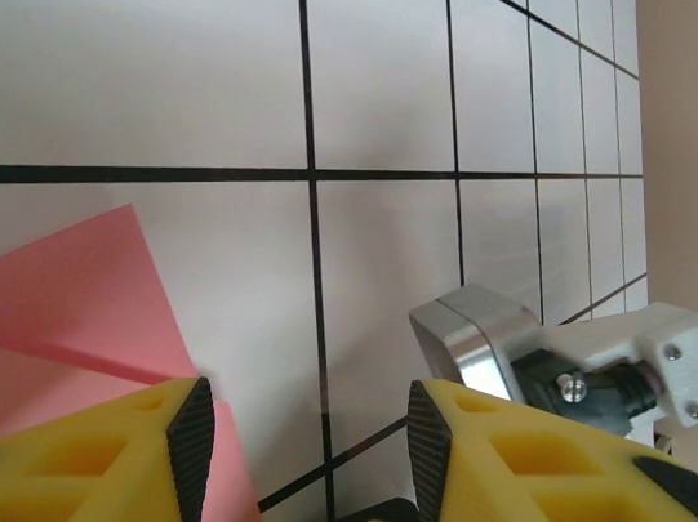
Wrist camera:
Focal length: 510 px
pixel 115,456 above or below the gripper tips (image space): below
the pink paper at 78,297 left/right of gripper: left
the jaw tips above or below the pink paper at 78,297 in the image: below
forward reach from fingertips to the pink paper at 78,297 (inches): 1
